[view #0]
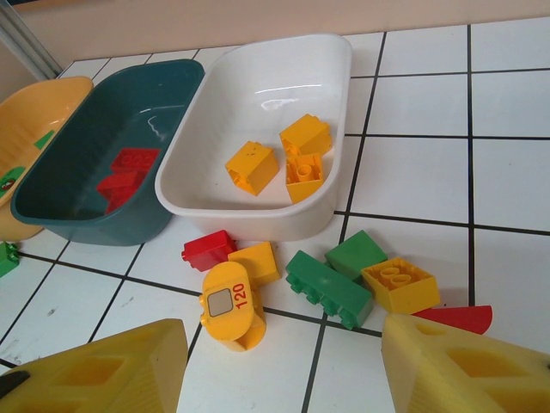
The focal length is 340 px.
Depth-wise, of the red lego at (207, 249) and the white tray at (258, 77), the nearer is the red lego.
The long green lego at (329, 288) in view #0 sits 23.9 cm from the camera.
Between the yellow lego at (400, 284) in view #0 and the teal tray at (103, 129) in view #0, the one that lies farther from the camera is the teal tray.
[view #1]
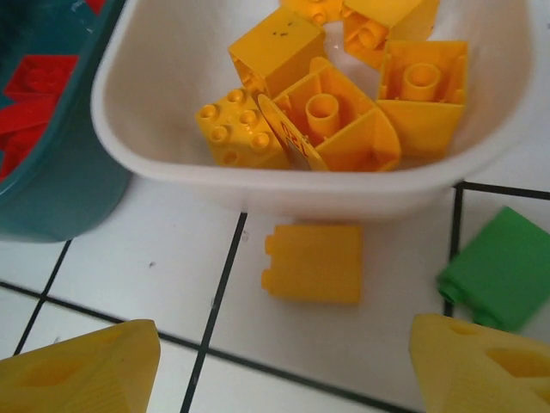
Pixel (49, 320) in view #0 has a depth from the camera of 32.4 cm.
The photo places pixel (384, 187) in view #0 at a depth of 31.4 cm.
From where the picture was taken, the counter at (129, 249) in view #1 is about 18.4 cm away.
